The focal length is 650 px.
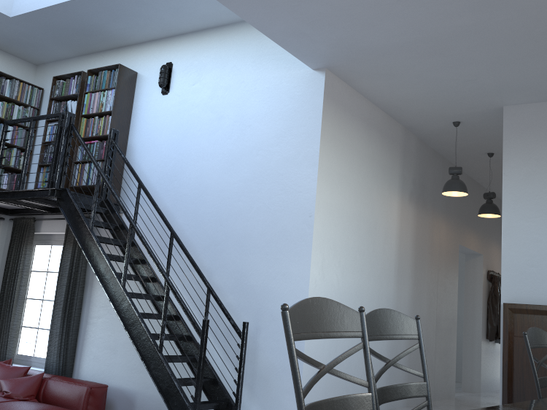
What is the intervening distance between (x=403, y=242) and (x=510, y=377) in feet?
6.77

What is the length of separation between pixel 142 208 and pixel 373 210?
2.49 m

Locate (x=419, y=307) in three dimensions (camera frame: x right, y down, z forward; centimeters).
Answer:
(183, 128, 812)

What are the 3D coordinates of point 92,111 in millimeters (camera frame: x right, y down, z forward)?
(-2135, -1107, 7647)

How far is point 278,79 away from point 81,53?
3.17 metres

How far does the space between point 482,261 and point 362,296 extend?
449 centimetres

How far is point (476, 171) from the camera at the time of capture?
971 cm

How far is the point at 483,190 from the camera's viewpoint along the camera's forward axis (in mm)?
10673

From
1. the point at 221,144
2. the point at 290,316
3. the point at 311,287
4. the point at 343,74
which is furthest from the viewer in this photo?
the point at 221,144

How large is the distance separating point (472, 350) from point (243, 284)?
220 inches

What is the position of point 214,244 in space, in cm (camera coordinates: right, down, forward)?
(-59, 40, 659)

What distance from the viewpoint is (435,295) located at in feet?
28.3

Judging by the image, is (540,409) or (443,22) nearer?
(540,409)

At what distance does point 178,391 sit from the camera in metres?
5.41

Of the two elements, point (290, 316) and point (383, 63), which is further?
point (383, 63)

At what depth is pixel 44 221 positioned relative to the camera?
8168 mm

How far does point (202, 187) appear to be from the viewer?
22.4 feet

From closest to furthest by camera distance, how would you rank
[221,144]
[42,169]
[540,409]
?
[540,409]
[221,144]
[42,169]

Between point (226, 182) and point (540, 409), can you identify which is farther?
point (226, 182)

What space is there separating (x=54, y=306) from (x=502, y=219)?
16.7 ft

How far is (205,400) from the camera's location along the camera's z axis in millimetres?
6292

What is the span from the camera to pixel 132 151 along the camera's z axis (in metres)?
7.54

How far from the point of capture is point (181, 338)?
241 inches
